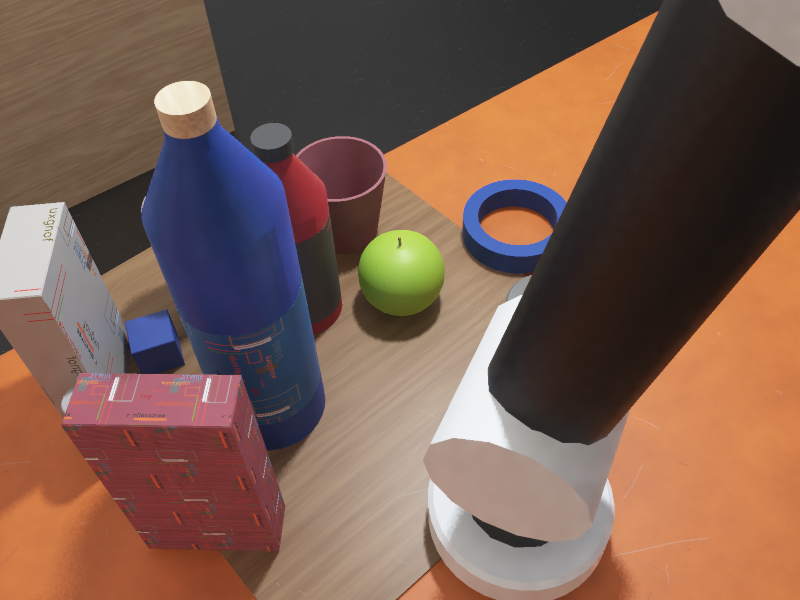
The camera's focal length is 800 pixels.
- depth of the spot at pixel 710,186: 10.5 inches
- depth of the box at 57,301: 21.8 inches
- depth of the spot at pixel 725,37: 9.1 inches
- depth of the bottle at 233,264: 18.6 inches
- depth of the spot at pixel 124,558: 23.3 inches
